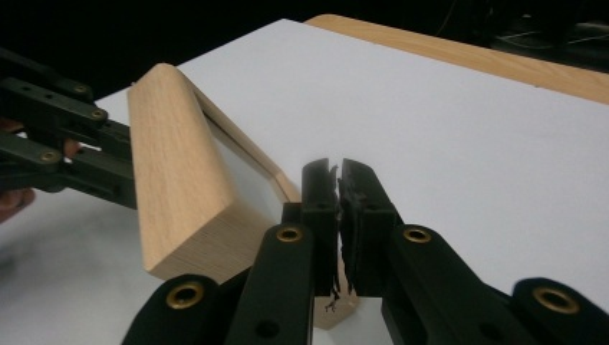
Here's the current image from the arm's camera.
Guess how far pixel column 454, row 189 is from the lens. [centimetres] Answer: 22.8 cm
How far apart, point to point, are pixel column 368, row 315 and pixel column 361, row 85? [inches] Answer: 9.9 in
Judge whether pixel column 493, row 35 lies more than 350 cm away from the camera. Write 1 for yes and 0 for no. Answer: 0
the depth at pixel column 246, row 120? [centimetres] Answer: 33.3 cm
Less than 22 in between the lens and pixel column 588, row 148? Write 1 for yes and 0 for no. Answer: 1
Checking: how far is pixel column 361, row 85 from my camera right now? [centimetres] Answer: 35.0 cm
